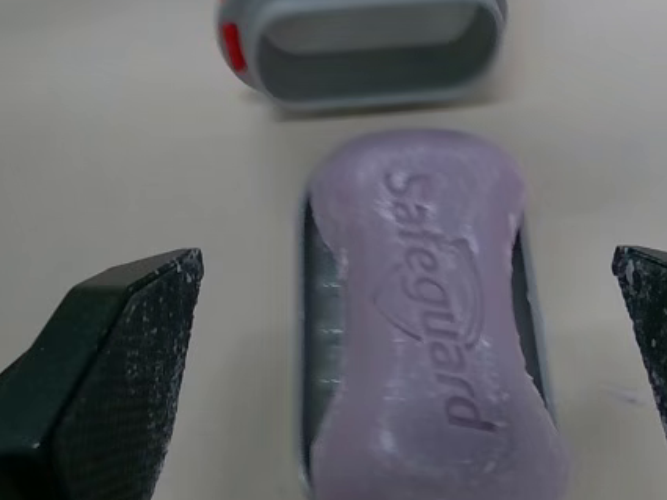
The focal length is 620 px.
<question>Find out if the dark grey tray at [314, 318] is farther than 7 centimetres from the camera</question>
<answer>Yes</answer>
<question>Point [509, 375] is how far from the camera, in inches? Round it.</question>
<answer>Approx. 4 inches</answer>
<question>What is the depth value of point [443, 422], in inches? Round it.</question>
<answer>Approx. 4 inches</answer>
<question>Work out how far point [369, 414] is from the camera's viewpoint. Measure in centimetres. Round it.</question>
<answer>Approx. 11 centimetres</answer>
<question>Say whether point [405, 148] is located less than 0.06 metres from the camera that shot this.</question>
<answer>No</answer>
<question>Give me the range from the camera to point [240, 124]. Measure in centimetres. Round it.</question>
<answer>Approx. 17 centimetres</answer>
